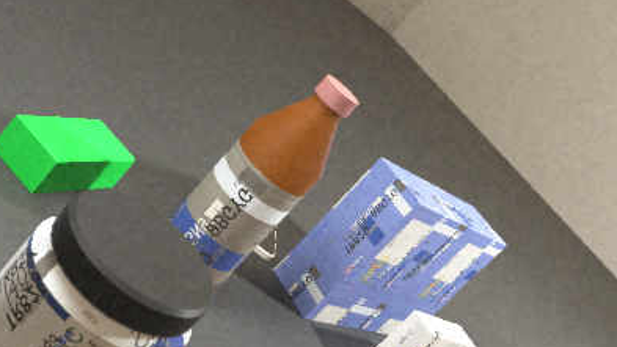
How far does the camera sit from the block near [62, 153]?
~54.6 cm
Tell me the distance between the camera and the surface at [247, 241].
~56.6 cm
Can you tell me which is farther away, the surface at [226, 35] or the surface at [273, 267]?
the surface at [226, 35]
